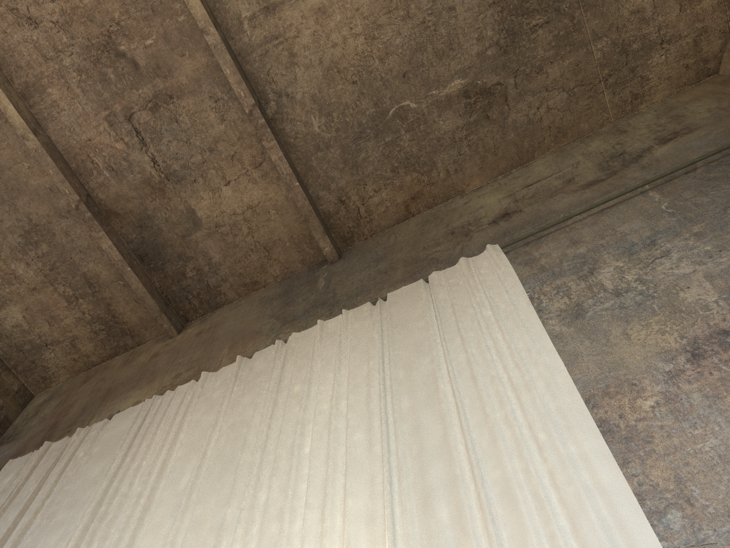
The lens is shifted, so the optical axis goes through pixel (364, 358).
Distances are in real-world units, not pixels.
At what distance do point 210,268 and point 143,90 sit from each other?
291cm

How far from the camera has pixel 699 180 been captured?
691 centimetres

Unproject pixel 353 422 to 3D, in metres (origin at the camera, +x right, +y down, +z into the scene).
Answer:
(-0.10, 0.59, 5.79)

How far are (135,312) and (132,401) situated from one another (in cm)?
239

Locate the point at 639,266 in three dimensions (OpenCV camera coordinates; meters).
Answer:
(2.66, -0.89, 6.07)

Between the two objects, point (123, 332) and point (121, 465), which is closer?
point (121, 465)

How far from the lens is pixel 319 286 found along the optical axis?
976 centimetres

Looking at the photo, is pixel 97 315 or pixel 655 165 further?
pixel 97 315

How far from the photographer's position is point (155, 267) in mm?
10799

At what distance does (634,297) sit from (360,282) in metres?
4.25

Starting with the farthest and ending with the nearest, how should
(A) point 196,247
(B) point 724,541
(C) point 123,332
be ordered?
(C) point 123,332, (A) point 196,247, (B) point 724,541

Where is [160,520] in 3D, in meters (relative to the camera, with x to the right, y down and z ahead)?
(-1.95, 1.55, 5.99)

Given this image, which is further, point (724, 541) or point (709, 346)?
point (709, 346)

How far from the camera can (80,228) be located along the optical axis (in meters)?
10.4

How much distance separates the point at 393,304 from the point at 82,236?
6.05 m

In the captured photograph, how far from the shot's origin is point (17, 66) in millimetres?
9212

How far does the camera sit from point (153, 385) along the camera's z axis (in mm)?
9571

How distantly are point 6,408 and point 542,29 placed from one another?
10.9m

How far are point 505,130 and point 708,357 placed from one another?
6.13m

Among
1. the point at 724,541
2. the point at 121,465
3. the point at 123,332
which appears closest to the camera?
the point at 724,541

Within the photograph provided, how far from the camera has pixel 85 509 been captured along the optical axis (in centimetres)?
689

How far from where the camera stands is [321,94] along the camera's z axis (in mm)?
9405

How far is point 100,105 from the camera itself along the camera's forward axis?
948 centimetres
